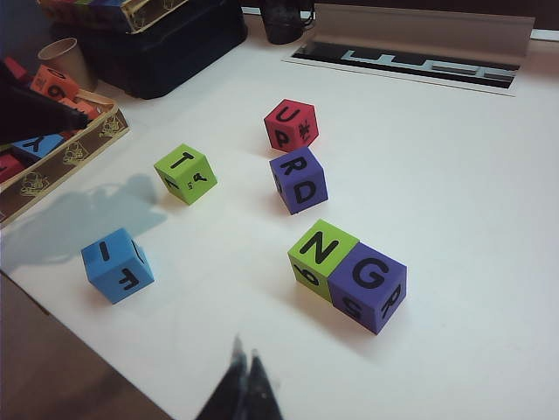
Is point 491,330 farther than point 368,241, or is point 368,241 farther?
point 368,241

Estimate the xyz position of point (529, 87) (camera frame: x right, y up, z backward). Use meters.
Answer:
(0.335, 0.165, -0.545)

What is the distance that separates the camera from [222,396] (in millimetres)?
80

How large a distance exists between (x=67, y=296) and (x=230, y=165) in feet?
0.856

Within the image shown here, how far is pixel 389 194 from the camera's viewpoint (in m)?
0.471

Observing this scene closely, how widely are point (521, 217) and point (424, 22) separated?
0.392m

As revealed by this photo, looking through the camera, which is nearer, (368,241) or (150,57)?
(368,241)

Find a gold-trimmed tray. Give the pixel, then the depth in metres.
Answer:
(83, 149), 0.638 metres

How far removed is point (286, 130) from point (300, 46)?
1.031 ft

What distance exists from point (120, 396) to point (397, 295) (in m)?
1.109

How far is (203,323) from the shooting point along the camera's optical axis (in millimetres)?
407

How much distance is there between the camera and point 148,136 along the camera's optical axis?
0.664 meters

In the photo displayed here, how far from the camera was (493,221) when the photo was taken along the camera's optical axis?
1.365 feet

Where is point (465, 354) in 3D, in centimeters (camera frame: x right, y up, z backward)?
(15.2, -12.3, -33.6)

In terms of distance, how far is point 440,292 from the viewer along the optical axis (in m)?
0.377

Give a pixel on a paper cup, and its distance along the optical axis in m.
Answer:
[66, 59], 0.747 m

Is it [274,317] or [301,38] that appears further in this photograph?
[301,38]

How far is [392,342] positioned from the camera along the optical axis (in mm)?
355

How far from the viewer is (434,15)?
0.633 m
